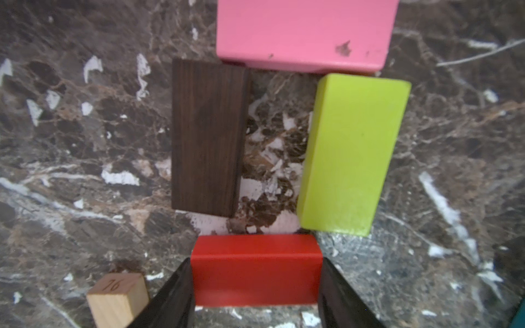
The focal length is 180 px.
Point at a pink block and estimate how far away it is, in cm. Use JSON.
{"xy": [323, 37], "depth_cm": 6.4}
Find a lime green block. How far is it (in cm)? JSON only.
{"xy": [359, 104], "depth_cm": 6.8}
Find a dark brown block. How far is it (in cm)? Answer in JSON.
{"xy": [210, 87], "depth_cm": 7.0}
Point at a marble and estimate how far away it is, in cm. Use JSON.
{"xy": [434, 270], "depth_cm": 9.8}
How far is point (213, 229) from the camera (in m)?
0.102
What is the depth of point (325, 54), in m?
0.065
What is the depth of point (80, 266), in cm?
11.5
